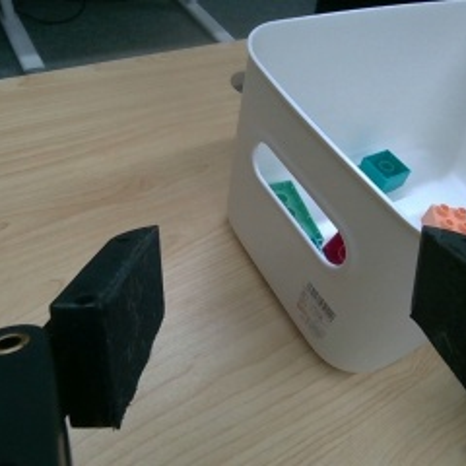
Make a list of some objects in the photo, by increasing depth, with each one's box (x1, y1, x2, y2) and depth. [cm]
teal toy block: [270, 181, 324, 249]; 33.9 cm
teal toy block: [359, 150, 410, 192]; 36.7 cm

